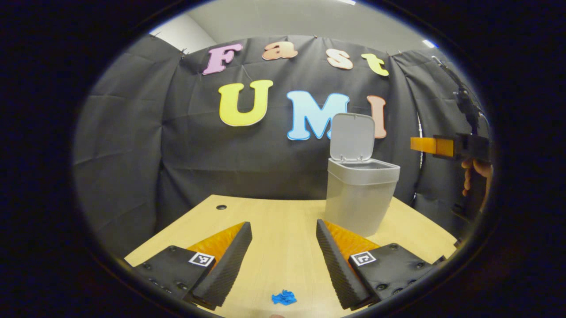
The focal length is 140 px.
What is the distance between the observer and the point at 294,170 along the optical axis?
0.80 metres

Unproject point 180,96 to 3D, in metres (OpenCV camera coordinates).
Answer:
(-0.721, -0.543, 0.704)

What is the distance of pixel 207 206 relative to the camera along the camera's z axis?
701mm

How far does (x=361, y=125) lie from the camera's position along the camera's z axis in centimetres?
51.6

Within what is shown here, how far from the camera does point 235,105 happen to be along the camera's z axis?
0.73 m

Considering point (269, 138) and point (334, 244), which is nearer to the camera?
point (334, 244)

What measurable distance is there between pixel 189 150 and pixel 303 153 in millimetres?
725

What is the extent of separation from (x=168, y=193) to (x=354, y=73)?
5.476ft

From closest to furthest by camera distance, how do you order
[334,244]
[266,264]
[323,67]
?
1. [334,244]
2. [266,264]
3. [323,67]

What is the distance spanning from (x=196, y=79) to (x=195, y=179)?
80.6cm

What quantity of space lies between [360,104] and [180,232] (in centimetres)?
119.6

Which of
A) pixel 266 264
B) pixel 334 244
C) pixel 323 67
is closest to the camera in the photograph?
pixel 334 244

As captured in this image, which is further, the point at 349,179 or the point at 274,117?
the point at 274,117

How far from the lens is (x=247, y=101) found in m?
0.73

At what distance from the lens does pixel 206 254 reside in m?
0.07

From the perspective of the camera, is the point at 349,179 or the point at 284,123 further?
the point at 284,123

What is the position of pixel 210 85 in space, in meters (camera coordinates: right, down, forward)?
(-0.466, -0.579, 0.701)

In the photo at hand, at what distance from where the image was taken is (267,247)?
413 mm

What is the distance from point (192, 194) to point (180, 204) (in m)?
0.21

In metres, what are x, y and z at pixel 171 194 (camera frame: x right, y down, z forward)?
(-0.877, 0.275, 0.845)

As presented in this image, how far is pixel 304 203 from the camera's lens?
30.65 inches

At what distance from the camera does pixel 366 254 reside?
0.06 meters

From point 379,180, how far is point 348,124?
29.2cm
